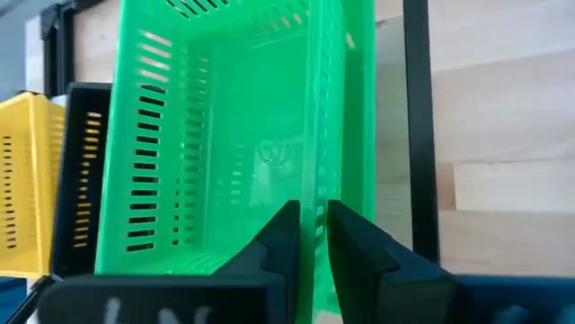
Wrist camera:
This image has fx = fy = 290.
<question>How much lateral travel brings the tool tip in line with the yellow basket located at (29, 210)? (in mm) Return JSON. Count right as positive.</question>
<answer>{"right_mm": -288}</answer>
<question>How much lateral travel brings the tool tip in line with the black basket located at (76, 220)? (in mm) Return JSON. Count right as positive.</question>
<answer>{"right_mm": -183}</answer>
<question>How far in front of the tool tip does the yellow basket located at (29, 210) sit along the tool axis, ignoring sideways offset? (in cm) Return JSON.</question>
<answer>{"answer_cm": 17.3}</answer>
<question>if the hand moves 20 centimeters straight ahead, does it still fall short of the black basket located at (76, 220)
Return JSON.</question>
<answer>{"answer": false}</answer>
